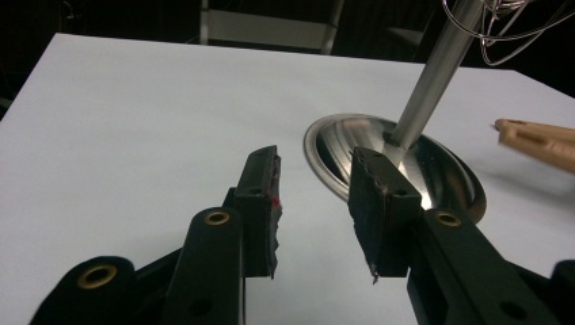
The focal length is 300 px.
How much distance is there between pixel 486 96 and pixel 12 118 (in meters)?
0.547

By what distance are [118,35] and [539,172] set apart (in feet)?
6.239

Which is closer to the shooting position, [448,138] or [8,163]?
[8,163]

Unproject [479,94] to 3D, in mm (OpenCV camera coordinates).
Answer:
(294, -106, 448)

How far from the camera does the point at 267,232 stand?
0.077 metres

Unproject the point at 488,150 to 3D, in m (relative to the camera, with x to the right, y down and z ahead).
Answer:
(0.204, -0.012, 0.297)

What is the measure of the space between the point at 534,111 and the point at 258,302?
507 mm

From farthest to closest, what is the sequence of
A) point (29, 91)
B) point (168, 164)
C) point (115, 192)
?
point (29, 91), point (168, 164), point (115, 192)

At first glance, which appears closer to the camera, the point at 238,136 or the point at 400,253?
the point at 400,253

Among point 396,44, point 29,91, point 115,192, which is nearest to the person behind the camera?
point 115,192

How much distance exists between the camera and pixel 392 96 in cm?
36.5

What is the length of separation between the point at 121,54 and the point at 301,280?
29.7cm

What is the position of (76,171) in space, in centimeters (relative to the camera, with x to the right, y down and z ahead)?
(-12.2, 0.5, 16.9)

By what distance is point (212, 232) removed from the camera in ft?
0.216

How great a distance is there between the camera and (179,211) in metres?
0.161

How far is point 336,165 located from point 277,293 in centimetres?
10.9

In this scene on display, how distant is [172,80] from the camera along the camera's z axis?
0.284 m

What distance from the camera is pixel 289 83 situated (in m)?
0.334

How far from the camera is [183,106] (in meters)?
0.250

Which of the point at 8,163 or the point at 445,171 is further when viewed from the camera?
the point at 445,171

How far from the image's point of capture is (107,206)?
6.08 inches

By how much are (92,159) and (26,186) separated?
0.034 meters

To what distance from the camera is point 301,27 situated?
1683 mm
